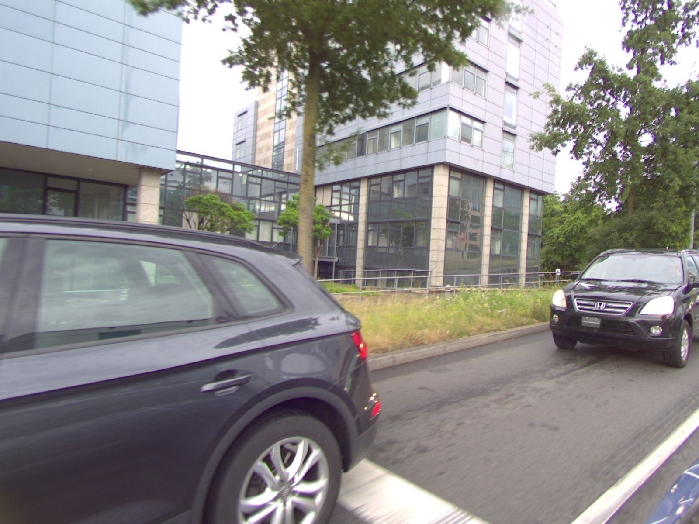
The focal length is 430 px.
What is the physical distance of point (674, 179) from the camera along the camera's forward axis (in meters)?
15.6

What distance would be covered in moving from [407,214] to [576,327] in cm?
2381

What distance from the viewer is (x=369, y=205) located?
109ft

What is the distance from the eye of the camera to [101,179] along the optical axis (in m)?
20.7

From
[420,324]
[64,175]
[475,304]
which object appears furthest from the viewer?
[64,175]

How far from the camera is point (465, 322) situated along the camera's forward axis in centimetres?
777

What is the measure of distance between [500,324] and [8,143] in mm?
15987

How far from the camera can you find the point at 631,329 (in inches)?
238

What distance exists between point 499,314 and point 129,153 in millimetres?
14007

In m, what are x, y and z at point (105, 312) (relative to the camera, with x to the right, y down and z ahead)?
(-1.73, 0.34, 3.08)

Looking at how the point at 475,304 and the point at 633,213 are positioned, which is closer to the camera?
the point at 475,304

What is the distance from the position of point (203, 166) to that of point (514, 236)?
2411 cm

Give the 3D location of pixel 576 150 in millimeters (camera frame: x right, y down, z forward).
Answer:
(8402, -3965, 16007)

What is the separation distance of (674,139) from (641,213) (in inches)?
114

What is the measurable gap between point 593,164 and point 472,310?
1251cm

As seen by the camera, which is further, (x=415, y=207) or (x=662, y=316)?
(x=415, y=207)

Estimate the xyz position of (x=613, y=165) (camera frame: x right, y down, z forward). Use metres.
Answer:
(11.69, -4.10, 19.17)

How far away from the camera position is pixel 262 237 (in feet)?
8.09

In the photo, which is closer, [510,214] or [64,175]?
[64,175]

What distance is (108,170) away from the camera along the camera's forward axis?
60.0 ft

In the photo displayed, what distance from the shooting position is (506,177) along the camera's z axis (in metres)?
31.4

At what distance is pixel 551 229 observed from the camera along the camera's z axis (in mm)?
46661

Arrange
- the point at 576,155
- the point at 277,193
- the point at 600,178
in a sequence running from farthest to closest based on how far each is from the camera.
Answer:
1. the point at 277,193
2. the point at 600,178
3. the point at 576,155
